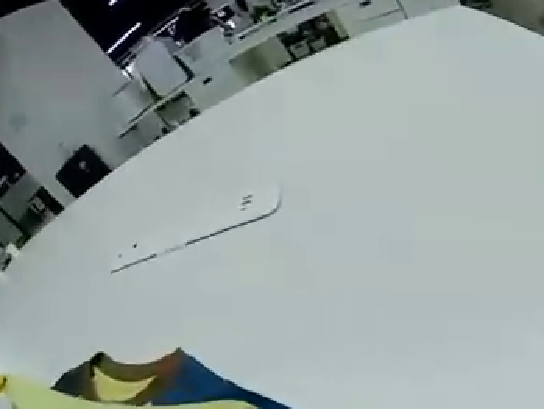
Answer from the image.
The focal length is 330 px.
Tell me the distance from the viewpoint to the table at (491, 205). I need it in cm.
around 19.0 centimetres

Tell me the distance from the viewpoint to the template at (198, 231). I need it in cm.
around 37.4 centimetres

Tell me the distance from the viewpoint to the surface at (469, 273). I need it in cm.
around 16.5 centimetres

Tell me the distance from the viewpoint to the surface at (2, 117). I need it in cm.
around 229.8 centimetres

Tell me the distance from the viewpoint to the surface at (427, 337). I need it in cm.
around 15.2 centimetres

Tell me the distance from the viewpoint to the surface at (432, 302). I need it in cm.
around 16.6 centimetres

